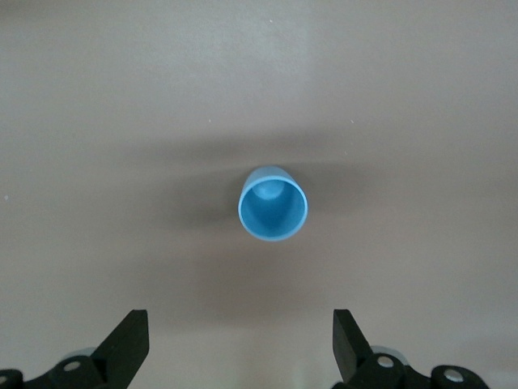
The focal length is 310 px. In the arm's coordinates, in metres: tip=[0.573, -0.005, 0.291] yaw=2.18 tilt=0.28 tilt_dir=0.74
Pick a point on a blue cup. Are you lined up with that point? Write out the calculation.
Blue cup: at (273, 203)
Where the gripper would land: (244, 186)
Gap right in the picture ~ 0.036 m
Gap up in the picture ~ -0.045 m
Picture right, in the arm's axes = (cos(yaw), sin(yaw)) = (cos(2.18), sin(2.18)) = (-0.572, 0.820)
Picture up, in the arm's axes = (-sin(yaw), cos(yaw)) = (-0.820, -0.572)
Move = gap right * picture right + gap up * picture up = 0.036 * (-0.572, 0.820) + (-0.045) * (-0.820, -0.572) = (0.016, 0.055) m
Goal = tip + move = (0.573, -0.005) + (0.016, 0.055) = (0.589, 0.050) m
Distance to move = sqrt(0.016**2 + 0.055**2) = 0.057 m
Lined up (within 0.02 m)? 0.057 >= 0.02, so no
